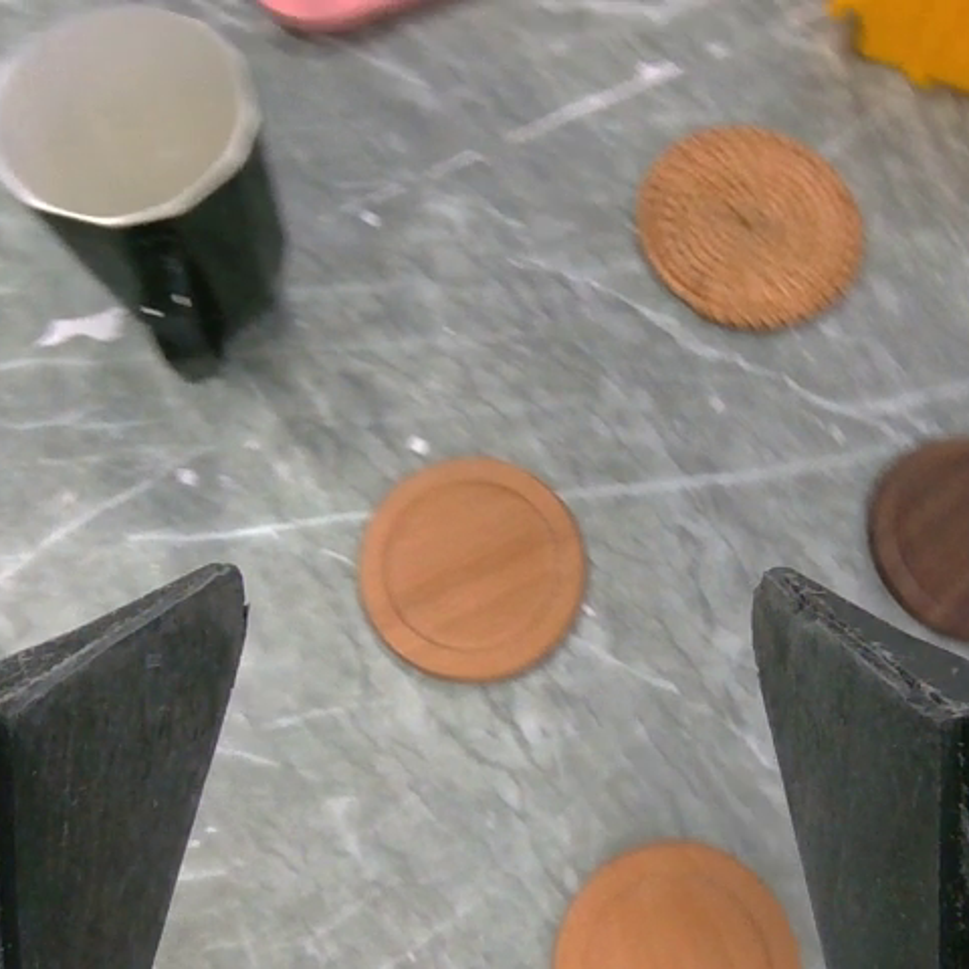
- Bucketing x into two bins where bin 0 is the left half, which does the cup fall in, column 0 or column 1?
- column 0
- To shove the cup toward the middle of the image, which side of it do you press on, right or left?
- left
